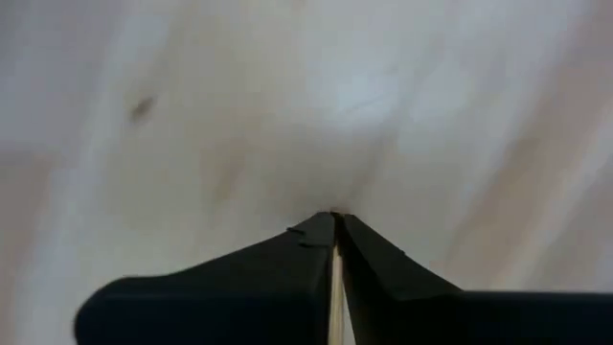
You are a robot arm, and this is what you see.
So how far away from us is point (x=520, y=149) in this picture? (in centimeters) 11.8 centimeters
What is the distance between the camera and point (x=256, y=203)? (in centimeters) 10.7 centimeters
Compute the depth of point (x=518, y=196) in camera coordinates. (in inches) 4.9 inches
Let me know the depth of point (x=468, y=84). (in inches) 4.2 inches
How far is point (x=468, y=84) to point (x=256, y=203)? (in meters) 0.084 meters
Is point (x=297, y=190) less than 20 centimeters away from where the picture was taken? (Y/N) Y
